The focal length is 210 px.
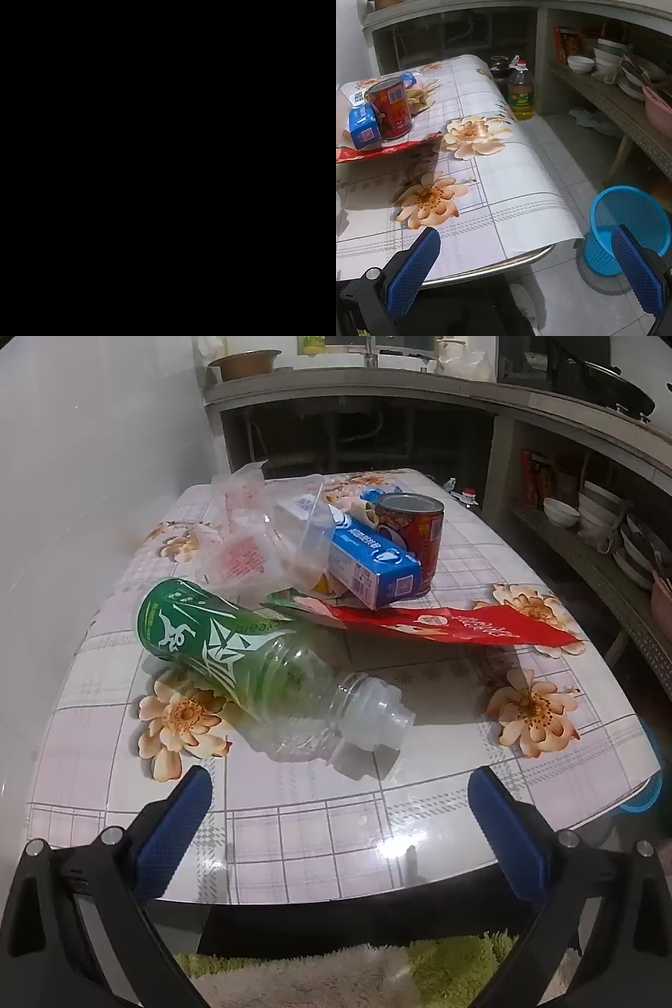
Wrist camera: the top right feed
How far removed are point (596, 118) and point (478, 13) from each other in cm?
107.7

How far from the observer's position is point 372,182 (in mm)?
291

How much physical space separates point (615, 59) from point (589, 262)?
812 mm

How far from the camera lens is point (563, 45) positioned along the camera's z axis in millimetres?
914

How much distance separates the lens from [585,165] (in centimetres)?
93.8

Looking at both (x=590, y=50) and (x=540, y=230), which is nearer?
(x=540, y=230)

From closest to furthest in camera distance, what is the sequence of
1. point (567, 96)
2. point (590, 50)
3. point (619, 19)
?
point (619, 19), point (590, 50), point (567, 96)

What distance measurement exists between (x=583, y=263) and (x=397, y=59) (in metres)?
1.870

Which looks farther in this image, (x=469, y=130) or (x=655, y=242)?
(x=655, y=242)

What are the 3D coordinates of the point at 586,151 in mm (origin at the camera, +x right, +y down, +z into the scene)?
(415, -85, 1009)

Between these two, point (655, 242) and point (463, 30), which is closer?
point (655, 242)

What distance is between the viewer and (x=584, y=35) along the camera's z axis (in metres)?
0.916

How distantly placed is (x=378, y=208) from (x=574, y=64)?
92.7cm

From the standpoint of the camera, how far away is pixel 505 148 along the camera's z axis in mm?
322

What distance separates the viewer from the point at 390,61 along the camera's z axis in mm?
1294

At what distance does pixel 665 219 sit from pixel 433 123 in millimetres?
671

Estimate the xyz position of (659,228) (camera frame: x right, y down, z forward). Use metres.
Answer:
(0.475, 0.186, 0.500)

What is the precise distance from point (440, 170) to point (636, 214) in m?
0.626

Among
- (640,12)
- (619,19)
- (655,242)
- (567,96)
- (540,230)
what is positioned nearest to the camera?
(540,230)

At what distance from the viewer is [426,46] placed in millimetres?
1404

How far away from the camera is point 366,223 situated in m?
0.238

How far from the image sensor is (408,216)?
24.4cm

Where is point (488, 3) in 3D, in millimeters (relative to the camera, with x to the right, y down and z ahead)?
(-118, -934, 932)
